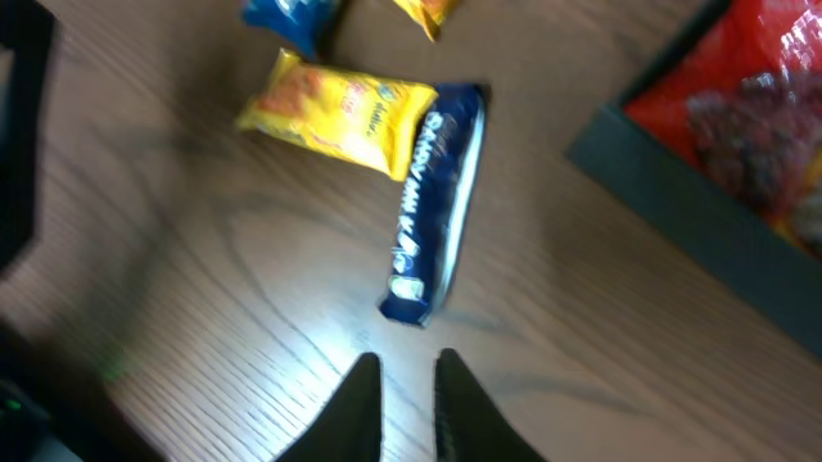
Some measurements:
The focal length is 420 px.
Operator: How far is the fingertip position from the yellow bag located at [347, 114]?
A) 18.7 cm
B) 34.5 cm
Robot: A
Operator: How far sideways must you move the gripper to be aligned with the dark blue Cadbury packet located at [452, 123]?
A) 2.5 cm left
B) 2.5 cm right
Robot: B
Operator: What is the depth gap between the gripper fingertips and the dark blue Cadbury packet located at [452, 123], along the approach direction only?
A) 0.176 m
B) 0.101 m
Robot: A
